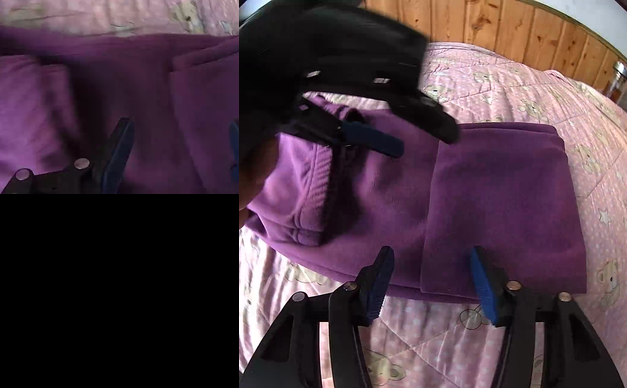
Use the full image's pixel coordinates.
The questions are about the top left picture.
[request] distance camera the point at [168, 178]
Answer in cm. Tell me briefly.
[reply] About 16.4cm from the camera.
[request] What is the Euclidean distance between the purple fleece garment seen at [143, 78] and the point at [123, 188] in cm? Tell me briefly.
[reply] Somewhere around 8.4cm.
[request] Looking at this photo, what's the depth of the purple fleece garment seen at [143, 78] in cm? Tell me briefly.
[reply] Approximately 15.8cm.
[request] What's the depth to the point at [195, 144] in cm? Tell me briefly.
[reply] Depth: 16.9cm.
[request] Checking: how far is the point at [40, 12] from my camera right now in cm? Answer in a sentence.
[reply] I'd estimate 14.9cm.
